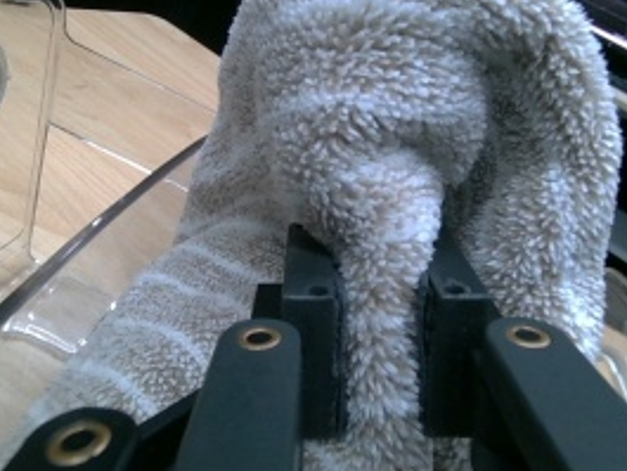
Input: Need depth of the towel near (412, 112) from the camera. Give it in cm. No need to be exact. Number only.
Output: 8
Input: How far does the surface at (453, 197) lie from the point of view of this shot (cm)? No need to be exact. Number only.
Output: 9
Input: how far away is the surface at (337, 450) from the towel near (412, 112)
Give it in cm. No need to be exact. Number only.
Output: 5
Input: I want to know how far the surface at (493, 230) is from the camera. Give it in cm. No need to be exact. Number only.
Output: 8
